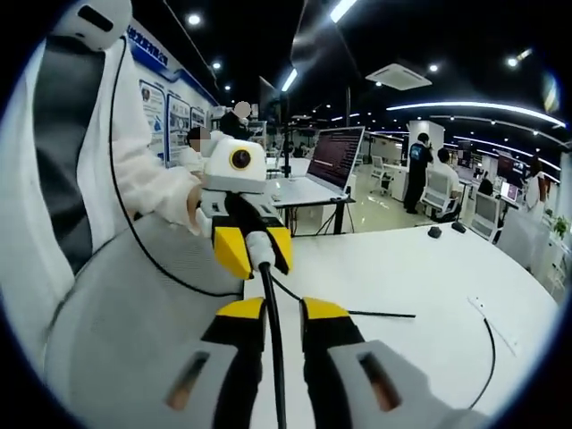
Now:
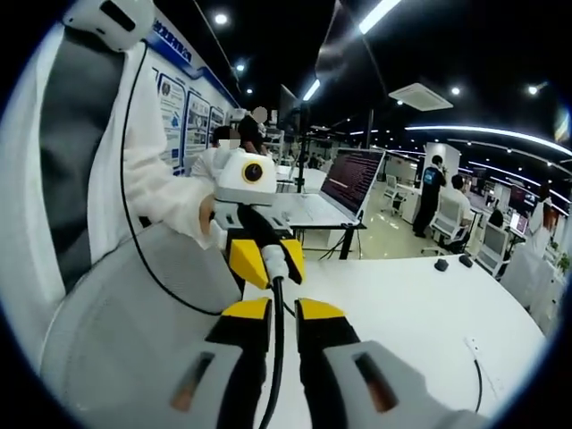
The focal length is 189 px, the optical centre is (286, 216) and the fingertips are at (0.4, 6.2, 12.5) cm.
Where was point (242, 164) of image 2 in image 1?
[230, 151]
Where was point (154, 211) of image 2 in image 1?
[143, 204]
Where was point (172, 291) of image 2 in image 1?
[174, 275]
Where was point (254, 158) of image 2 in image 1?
[241, 144]
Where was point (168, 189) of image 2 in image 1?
[156, 181]
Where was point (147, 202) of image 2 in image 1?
[136, 196]
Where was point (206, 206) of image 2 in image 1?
[194, 197]
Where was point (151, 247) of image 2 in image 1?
[147, 235]
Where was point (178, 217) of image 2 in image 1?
[168, 208]
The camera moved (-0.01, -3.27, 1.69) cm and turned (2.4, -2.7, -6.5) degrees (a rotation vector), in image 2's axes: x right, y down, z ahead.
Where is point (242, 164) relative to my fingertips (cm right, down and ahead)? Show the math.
Same point in image 1: (230, 151)
Lens distortion: too large to triangulate
Estimated depth ≈ 21.6 cm
Right of the camera ≈ -5.2 cm
Down from the camera ≈ -6.1 cm
From the fingertips = (right, down, depth) − fingertips = (-5.2, -6.1, 21.6) − (0.4, 6.2, 12.5) = (-5.6, -12.3, 9.1) cm
Would closing now pinch that exact spot? no
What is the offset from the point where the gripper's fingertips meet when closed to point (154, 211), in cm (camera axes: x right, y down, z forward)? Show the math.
Same point in image 1: (143, 204)
Lens distortion: too large to triangulate
Estimated depth ≈ 25.0 cm
Right of the camera ≈ -21.2 cm
Down from the camera ≈ -0.8 cm
From the fingertips = (right, down, depth) − fingertips = (-21.2, -0.8, 25.0) − (0.4, 6.2, 12.5) = (-21.6, -7.0, 12.5) cm
Would closing now pinch that exact spot? no
